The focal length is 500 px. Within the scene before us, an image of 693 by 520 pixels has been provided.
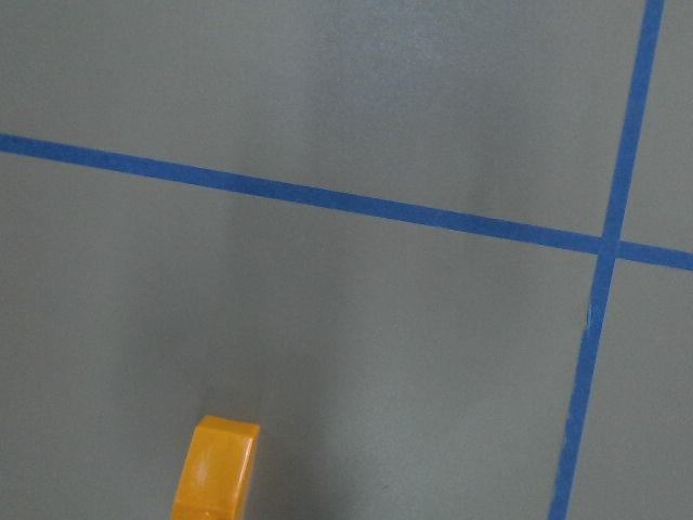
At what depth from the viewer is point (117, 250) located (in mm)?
277

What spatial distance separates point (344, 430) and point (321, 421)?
0.046 ft

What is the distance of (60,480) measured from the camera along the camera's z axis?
280 millimetres

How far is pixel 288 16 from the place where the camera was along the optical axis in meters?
0.272

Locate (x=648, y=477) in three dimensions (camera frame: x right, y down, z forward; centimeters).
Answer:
(16.8, 12.2, 27.8)

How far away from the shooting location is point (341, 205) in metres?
0.275

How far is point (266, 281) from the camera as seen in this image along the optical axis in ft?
0.908

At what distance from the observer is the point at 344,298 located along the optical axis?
0.908 ft

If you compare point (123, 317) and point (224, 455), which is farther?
point (123, 317)

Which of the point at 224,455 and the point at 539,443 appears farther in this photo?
the point at 539,443

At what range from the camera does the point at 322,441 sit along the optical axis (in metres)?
0.279

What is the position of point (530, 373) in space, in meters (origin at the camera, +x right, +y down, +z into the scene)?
(0.101, 0.064, 0.277)

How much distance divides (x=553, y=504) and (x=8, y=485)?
1.007 ft

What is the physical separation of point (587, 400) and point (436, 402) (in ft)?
0.273

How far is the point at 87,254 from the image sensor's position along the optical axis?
0.277 m

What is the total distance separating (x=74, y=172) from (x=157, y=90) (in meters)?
0.065

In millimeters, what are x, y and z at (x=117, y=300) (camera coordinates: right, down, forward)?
(-128, 23, 277)

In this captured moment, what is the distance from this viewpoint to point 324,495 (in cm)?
28.0

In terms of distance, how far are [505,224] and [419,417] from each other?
11.7 cm

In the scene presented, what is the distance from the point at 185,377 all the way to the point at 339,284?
3.94 inches
